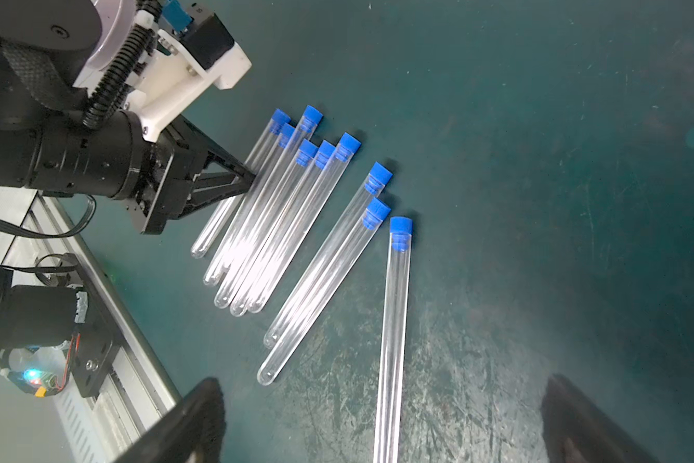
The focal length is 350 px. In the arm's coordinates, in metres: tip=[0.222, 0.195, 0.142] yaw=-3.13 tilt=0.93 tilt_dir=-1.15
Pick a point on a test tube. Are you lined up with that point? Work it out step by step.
Test tube: pixel (350, 249)
Going straight down, the gripper lands at: (484, 369)
Error right in the picture ≈ -0.091 m
Error up in the picture ≈ 0.074 m
Picture right, in the arm's axes = (cos(yaw), sin(yaw)) = (cos(-3.13), sin(-3.13)) = (-1.000, -0.012)
Picture up, in the arm's axes = (-sin(yaw), cos(yaw)) = (0.012, -1.000)
Move = error right * picture right + error up * picture up = -0.091 * (-1.000, -0.012) + 0.074 * (0.012, -1.000) = (0.092, -0.073) m
New position = tip + move = (0.222, 0.195) + (0.092, -0.073) = (0.314, 0.122) m
Distance to move = sqrt(0.092^2 + (-0.073)^2) = 0.117 m
Lined up (within 0.02 m)? 0.117 >= 0.02, so no
